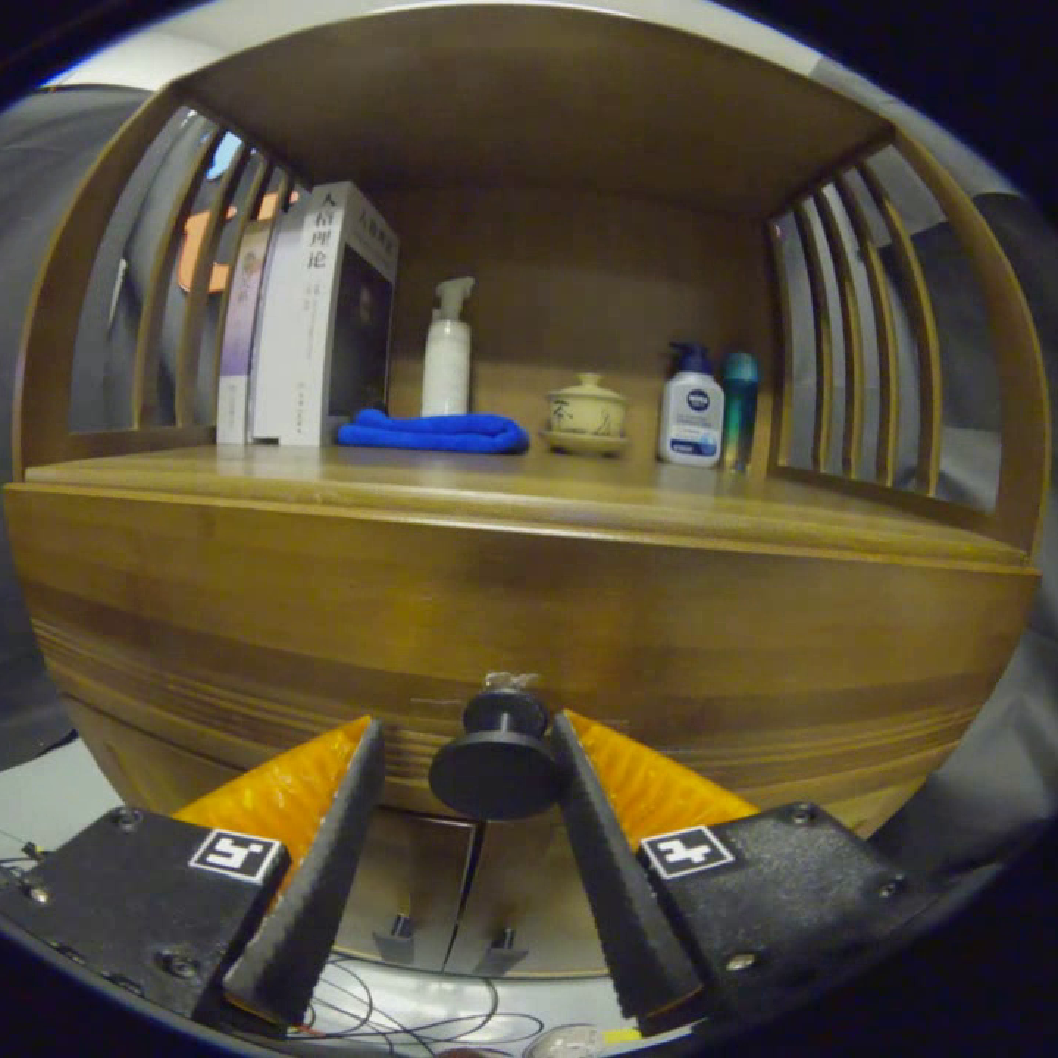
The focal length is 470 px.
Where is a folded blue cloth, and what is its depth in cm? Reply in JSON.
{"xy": [434, 431], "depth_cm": 34.6}
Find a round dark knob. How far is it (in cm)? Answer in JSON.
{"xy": [495, 757], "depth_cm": 11.3}
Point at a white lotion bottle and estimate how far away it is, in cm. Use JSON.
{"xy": [691, 415], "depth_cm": 41.2}
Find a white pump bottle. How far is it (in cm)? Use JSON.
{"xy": [447, 353], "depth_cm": 42.1}
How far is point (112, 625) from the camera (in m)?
0.171
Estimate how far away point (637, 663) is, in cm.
14.5
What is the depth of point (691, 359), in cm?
40.3
